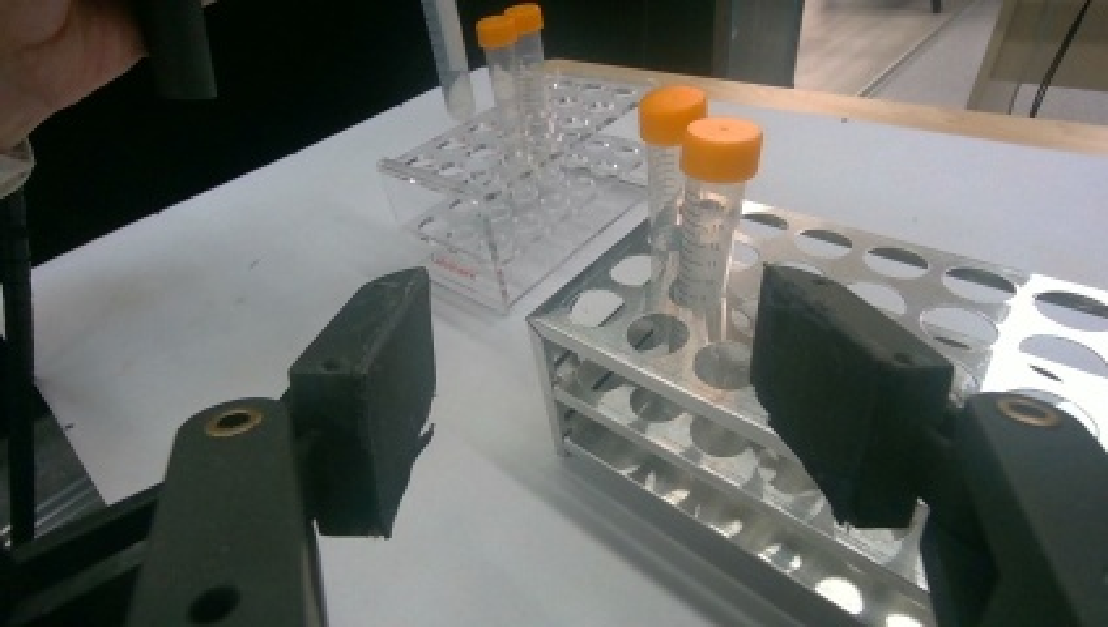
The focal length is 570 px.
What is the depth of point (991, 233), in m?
0.305
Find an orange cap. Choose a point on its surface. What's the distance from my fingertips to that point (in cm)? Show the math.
Where the fingertips would meet: pixel (598, 346), depth ≈ 11.2 cm
Orange cap: pixel (722, 147), depth ≈ 14.6 cm
Ahead = object depth - fingertip depth = 14.6 - 11.2 = 3.4 cm
Right of the fingertips ≈ 3.5 cm
Down from the fingertips ≈ -4.9 cm
Distance = √(ahead² + right² + down²) = √(3.4² + 3.5² + (-4.9)²) = 6.9 cm
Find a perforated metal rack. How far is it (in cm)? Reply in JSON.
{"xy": [733, 471], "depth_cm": 16.9}
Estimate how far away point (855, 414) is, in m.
0.075
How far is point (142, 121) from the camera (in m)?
0.754
